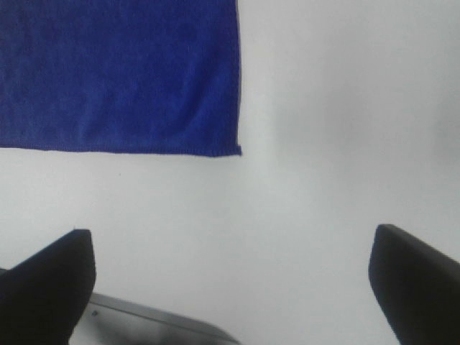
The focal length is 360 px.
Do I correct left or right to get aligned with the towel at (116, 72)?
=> left
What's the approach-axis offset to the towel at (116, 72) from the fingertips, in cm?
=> 13.2cm
